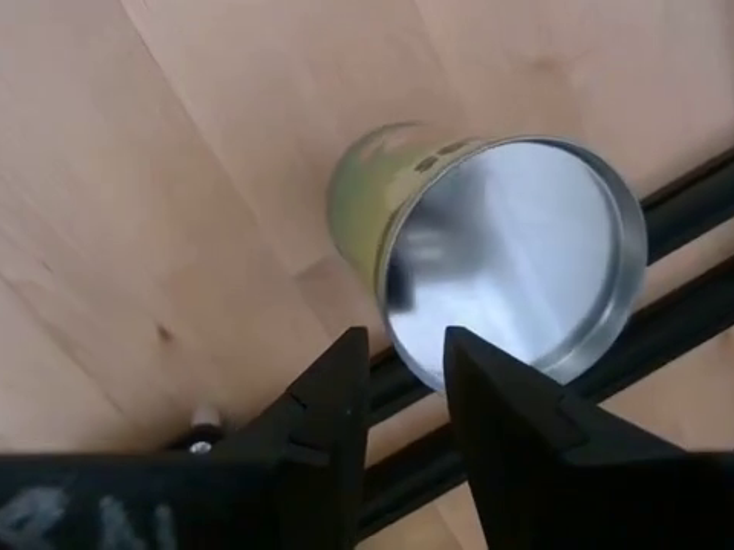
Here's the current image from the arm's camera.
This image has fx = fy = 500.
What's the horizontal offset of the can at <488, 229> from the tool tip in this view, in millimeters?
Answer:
24mm right or so.
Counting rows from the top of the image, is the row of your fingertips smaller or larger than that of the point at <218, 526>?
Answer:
The row number is smaller for the fingertips.
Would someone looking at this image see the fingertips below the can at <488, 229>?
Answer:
Yes.
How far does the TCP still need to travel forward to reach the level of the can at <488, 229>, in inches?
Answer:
1.2in.
